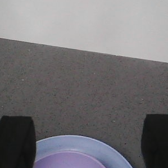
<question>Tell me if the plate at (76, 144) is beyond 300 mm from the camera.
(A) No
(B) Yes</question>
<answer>B</answer>
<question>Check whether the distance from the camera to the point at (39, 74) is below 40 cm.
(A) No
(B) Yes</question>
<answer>A</answer>
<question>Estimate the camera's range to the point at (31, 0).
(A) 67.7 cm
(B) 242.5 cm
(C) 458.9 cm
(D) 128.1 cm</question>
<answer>A</answer>
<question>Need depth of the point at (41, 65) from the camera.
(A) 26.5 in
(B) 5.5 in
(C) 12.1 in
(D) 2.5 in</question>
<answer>A</answer>
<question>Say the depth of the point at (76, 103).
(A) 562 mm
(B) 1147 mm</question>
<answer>A</answer>
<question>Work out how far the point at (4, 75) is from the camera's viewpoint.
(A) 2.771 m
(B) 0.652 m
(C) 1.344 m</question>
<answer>B</answer>
